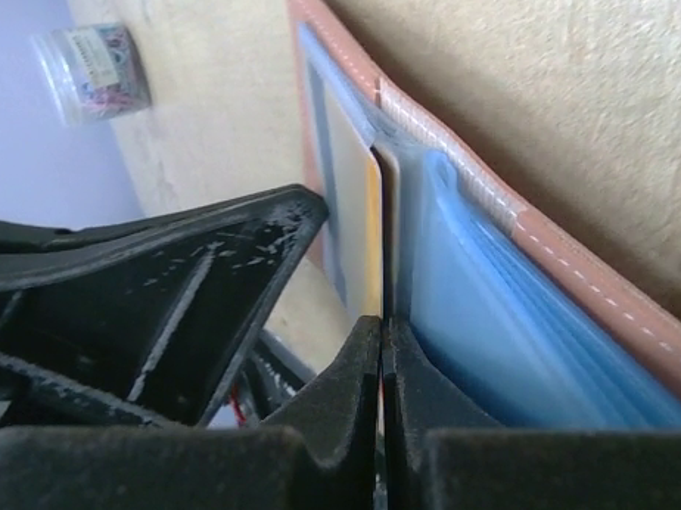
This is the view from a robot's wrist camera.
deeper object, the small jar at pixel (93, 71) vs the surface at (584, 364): the small jar at pixel (93, 71)
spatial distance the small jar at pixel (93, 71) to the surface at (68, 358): 26.2 cm
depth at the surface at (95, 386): 16.6 cm
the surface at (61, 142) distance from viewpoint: 64.9 cm
